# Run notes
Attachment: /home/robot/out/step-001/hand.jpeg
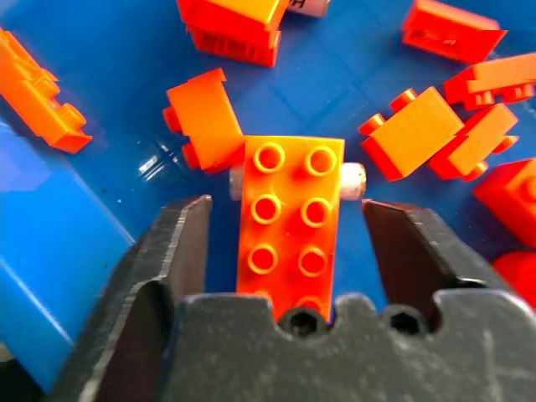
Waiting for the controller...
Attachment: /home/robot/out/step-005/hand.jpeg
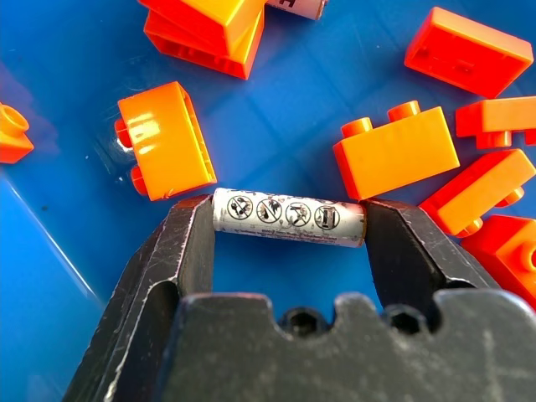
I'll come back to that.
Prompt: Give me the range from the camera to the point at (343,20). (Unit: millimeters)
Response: 119 millimeters

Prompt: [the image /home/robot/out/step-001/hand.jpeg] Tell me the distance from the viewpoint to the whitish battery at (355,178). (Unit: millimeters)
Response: 113 millimeters

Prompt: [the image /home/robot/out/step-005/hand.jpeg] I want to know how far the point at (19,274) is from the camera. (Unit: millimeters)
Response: 103 millimeters

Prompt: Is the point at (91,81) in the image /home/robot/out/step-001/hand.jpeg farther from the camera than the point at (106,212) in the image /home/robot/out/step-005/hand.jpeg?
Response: Yes

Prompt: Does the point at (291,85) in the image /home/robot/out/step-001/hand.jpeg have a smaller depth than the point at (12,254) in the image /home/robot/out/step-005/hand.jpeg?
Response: No

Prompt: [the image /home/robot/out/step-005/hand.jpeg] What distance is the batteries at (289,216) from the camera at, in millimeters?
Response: 102 millimeters

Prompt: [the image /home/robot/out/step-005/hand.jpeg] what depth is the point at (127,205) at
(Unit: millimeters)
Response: 117 millimeters

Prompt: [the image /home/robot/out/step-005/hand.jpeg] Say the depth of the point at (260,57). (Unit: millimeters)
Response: 118 millimeters

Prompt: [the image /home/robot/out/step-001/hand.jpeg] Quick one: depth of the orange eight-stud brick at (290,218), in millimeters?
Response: 105 millimeters

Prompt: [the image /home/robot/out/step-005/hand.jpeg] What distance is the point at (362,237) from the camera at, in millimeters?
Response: 103 millimeters

